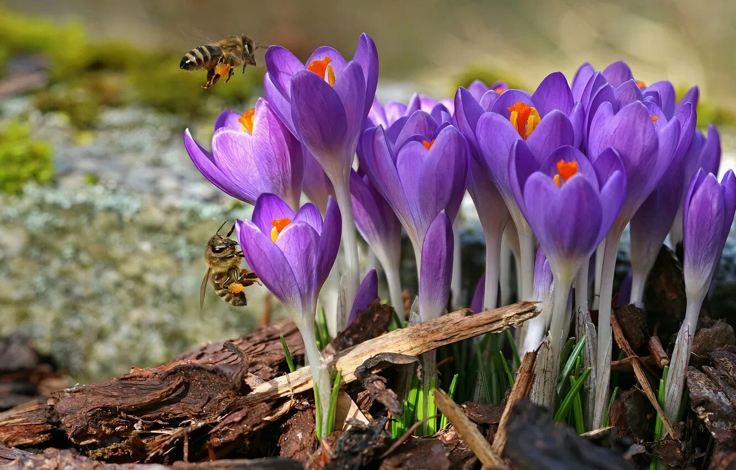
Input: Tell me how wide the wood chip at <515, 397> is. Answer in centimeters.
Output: 0.4cm
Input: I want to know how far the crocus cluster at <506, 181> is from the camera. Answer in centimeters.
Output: 19.8cm
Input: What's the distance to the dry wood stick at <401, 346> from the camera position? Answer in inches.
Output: 8.2in
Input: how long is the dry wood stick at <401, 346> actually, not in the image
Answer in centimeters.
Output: 6.8cm
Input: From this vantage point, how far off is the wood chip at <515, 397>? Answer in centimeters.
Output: 20.0cm
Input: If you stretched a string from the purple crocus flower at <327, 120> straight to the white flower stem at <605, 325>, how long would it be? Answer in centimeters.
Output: 7.6cm
